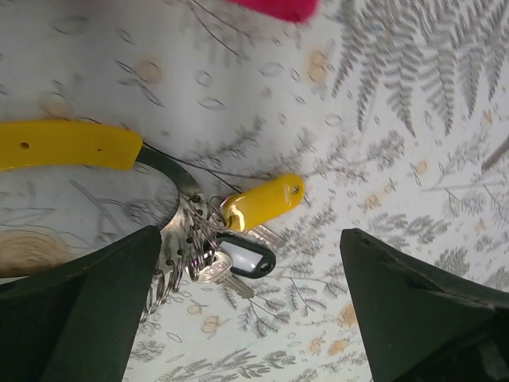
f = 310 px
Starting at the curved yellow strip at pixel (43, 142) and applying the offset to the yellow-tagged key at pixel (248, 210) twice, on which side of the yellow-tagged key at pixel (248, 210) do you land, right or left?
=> Right
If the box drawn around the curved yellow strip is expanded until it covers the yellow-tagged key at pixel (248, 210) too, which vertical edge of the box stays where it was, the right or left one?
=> Left
